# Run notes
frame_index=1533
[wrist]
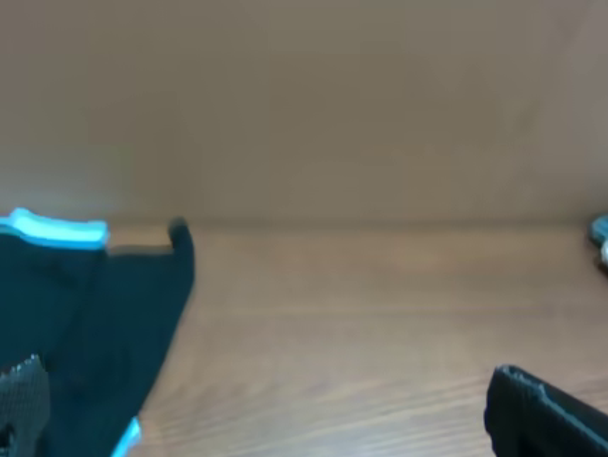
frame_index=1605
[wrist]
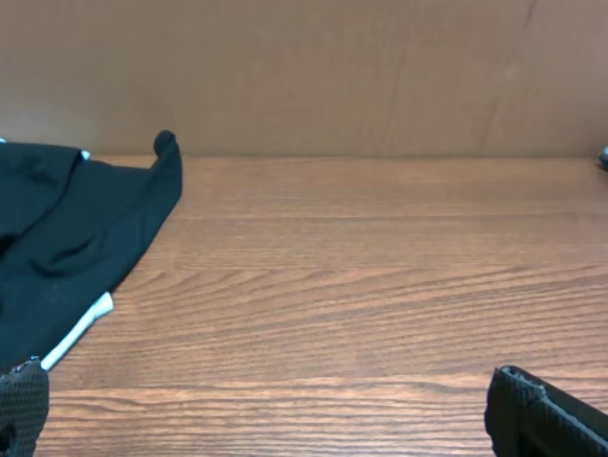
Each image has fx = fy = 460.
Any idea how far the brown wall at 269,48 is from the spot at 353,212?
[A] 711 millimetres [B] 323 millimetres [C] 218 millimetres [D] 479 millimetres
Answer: [C]
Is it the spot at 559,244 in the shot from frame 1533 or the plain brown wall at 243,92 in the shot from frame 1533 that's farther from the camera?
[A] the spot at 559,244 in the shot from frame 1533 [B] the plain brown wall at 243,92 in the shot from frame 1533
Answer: [A]
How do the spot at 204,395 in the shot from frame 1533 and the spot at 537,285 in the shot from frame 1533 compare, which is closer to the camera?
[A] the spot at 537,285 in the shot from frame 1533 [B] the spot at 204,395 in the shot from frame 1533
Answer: [B]
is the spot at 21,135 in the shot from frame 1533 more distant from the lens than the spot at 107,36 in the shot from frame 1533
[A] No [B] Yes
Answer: [B]
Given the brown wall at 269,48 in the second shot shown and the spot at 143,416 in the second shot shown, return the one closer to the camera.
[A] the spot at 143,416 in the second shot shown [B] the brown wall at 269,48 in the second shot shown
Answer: [A]
